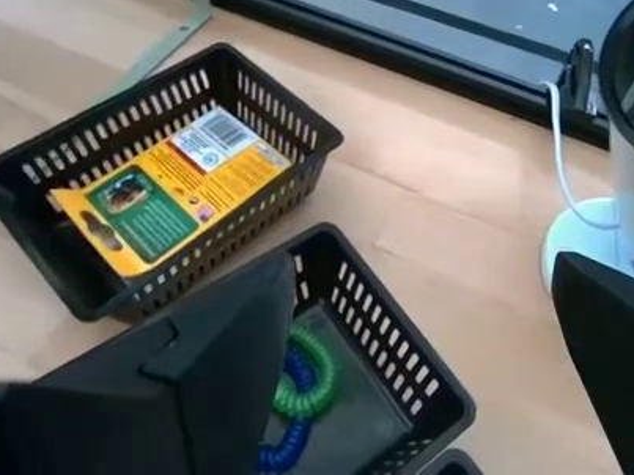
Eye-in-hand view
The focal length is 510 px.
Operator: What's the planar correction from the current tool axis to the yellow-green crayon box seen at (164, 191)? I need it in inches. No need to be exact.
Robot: left: 5, down: 2
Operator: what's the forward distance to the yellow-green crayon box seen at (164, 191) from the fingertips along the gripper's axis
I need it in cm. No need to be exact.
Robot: 18
